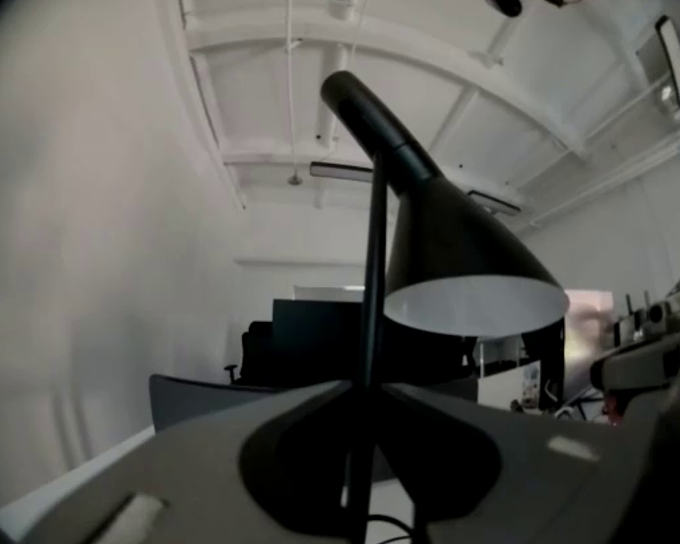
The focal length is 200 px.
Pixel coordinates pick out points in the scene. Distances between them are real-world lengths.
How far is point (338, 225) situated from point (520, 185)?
346.6cm

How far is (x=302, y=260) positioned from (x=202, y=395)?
2.941 m

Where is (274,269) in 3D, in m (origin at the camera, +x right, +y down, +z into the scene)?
(-1.122, -0.053, 3.416)

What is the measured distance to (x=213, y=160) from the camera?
2.248 metres

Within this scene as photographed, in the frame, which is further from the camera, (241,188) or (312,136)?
(241,188)

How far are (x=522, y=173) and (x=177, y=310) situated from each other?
202.57 inches

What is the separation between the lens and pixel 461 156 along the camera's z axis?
253.2 centimetres

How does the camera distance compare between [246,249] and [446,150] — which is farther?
[246,249]

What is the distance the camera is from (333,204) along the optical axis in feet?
12.473

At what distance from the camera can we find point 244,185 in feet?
10.632

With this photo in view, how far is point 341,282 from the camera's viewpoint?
3.537 metres

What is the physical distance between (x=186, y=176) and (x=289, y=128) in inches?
55.27

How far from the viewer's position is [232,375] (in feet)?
6.603

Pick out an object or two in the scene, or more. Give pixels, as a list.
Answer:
- black table lamp (462,252)
- thin upright stem (370,351)

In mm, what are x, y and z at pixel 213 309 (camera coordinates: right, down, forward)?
(-1583, 441, 2295)

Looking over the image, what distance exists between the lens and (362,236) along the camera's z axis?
3722 millimetres

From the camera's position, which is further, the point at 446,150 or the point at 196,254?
the point at 446,150

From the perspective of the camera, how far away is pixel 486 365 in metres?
3.117
